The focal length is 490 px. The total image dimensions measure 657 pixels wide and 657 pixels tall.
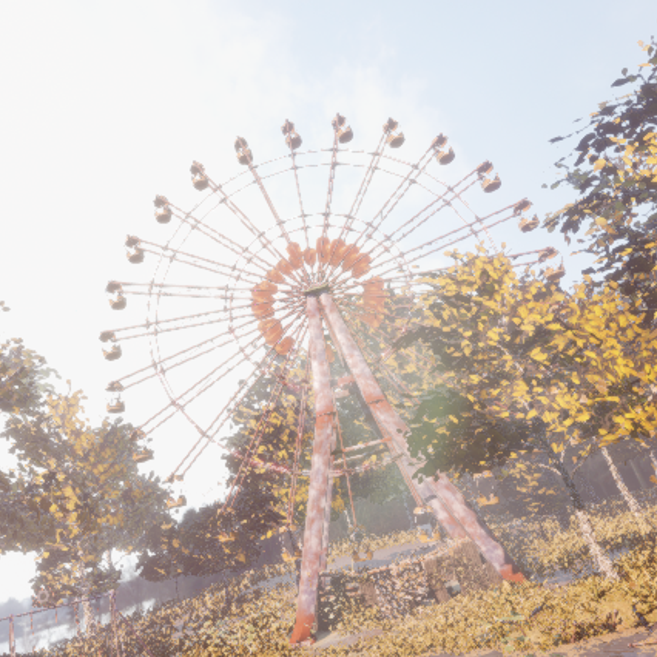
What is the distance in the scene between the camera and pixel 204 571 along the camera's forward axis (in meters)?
52.6

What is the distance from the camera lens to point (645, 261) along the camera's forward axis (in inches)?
1262

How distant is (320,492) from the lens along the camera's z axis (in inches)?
1433

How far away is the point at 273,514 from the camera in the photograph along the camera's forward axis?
45.2 metres

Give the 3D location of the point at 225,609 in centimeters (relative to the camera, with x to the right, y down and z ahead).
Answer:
(-1140, 3118, 5092)

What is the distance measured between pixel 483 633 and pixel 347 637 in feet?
31.5

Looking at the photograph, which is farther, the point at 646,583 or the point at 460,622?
the point at 460,622

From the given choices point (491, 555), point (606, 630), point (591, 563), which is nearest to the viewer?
point (606, 630)

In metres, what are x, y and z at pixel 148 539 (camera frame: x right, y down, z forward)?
(-25.25, 29.68, 64.32)

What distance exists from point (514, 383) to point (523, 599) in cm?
1283

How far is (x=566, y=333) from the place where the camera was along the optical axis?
92.7 ft

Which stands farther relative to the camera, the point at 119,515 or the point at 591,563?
the point at 119,515

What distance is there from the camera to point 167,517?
70564 millimetres

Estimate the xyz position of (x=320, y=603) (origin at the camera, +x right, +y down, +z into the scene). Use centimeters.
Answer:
(-75, 2057, 3509)

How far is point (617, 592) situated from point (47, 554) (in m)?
61.8

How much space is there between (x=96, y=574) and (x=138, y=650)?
2160cm

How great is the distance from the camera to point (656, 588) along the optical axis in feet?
76.0

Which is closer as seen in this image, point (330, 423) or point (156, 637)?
point (330, 423)

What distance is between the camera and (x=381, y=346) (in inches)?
2940

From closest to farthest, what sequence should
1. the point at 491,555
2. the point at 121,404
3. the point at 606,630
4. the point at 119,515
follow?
the point at 606,630
the point at 491,555
the point at 121,404
the point at 119,515

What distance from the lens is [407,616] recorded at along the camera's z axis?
31739mm

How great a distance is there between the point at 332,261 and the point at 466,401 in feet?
91.2

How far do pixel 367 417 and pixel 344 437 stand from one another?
25.1 metres
